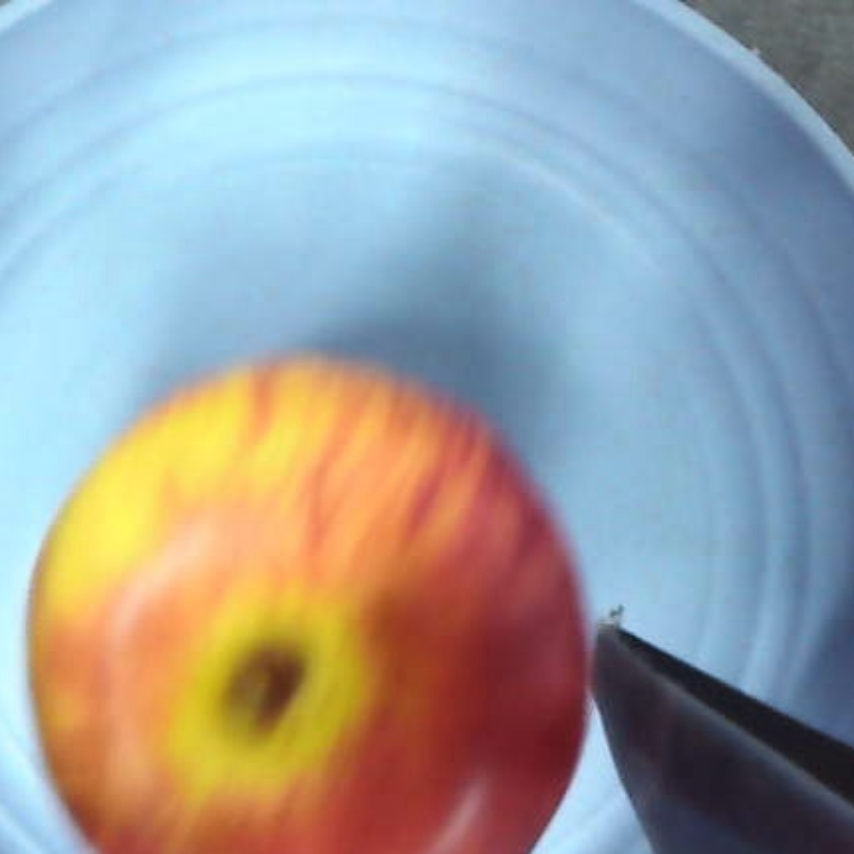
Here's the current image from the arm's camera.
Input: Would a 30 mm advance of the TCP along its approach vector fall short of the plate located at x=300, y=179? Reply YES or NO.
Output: YES
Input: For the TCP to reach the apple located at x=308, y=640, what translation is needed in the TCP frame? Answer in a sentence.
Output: In the end effector's own frame, reaching the apple located at x=308, y=640 takes a move of 2 mm right, 16 mm up and 23 mm back.
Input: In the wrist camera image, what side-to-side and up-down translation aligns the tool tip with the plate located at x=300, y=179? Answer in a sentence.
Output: The horizontal and vertical correction to target the plate located at x=300, y=179 is 1 mm right and 64 mm up.
